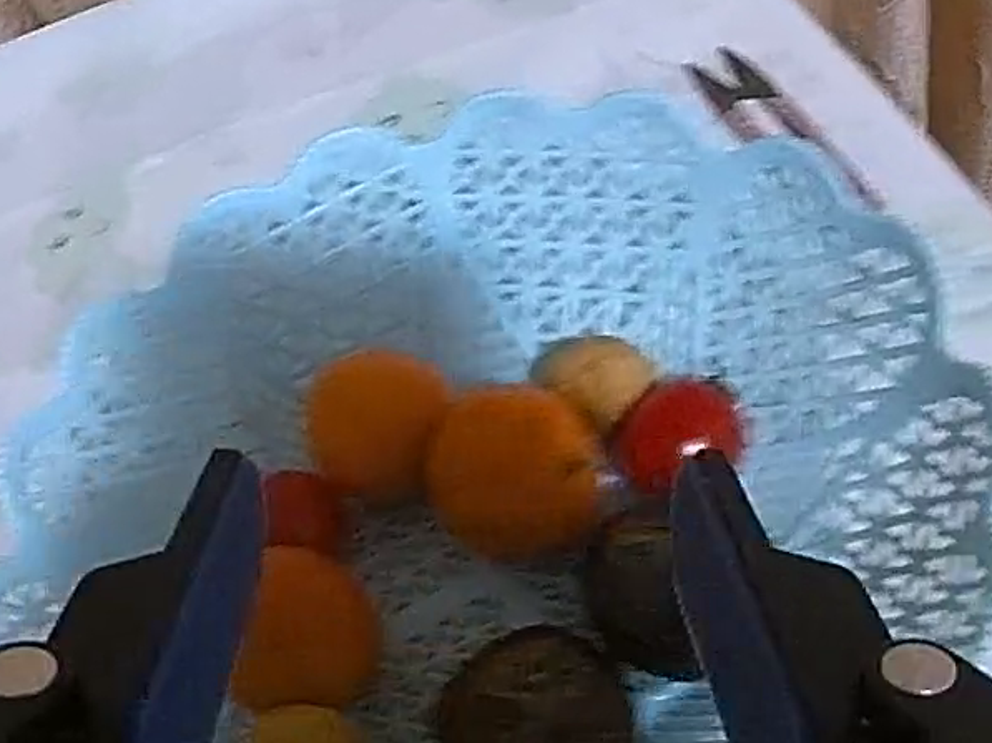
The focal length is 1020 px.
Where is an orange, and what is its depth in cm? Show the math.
Location: (373, 409)
Endpoints: (350, 490), (393, 350)
Size in pixels = sqrt((393 - 350)^2 + (490 - 350)^2) = 146 px
Actual size ≈ 3.5 cm
Depth = focal length * actual size / size in pixels = 1020 * 3.5 / 146 = 24.5 cm
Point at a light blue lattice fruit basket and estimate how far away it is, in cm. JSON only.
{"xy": [539, 221], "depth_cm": 26.8}
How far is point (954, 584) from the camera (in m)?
0.156
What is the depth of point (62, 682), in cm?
7.3
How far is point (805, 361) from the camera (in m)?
0.222
